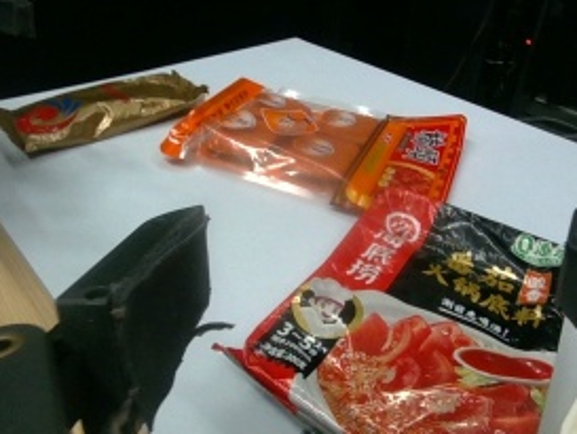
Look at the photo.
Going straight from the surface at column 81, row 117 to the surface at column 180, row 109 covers 9.4 cm.
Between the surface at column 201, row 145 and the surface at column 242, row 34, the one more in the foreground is the surface at column 201, row 145.
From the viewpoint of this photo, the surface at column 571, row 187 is 40.7 cm away.
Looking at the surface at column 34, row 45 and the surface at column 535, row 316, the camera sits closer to the surface at column 535, row 316.
